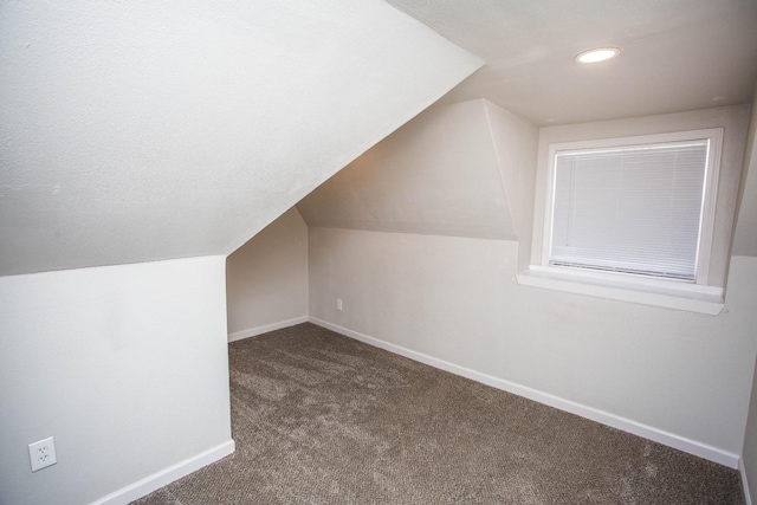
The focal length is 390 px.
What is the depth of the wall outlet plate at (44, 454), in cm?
160.6
